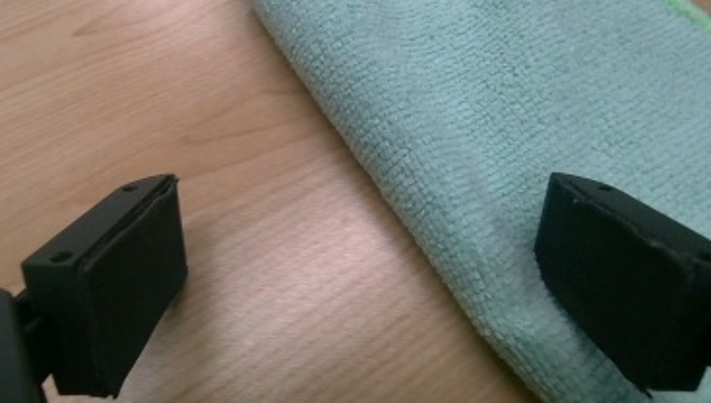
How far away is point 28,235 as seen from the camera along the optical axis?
99 mm

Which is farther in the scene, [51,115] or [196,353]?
[51,115]

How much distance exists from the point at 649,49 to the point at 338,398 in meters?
0.129

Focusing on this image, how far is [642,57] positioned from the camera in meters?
0.124

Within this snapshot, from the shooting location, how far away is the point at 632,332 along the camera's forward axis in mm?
71

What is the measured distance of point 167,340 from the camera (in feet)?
0.301

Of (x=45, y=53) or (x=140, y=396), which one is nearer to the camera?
(x=140, y=396)

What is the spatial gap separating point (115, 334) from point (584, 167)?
0.106 m

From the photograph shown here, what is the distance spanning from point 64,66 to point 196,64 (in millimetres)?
40

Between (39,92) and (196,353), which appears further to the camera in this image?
(39,92)

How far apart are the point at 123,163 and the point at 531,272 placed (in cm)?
10.5

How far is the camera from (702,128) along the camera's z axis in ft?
0.365

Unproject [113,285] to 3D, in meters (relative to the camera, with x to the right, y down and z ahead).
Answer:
(-0.038, 0.013, 0.064)

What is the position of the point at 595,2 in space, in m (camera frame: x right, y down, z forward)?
(0.074, -0.061, 0.133)

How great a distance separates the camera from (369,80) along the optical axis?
0.100 meters

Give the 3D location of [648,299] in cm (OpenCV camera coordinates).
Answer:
(4.6, 1.5, 6.8)

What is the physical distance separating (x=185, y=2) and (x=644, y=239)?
141 millimetres

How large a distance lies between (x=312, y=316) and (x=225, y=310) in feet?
0.066

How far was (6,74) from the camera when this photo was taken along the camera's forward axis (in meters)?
0.119

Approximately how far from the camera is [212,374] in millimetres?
90

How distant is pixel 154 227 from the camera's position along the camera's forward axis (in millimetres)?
76
